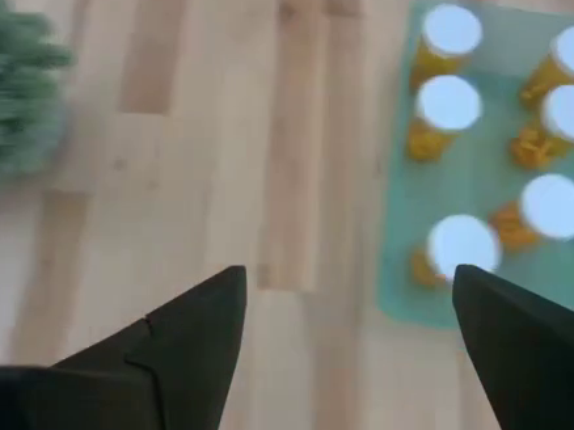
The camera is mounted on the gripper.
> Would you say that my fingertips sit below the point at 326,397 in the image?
No
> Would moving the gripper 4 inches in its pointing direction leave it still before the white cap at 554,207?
Yes
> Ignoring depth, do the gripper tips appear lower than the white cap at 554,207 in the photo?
Yes
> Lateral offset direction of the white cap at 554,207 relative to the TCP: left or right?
Right
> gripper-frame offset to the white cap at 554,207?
Right: 6.2 inches, down: 1.8 inches and forward: 7.0 inches
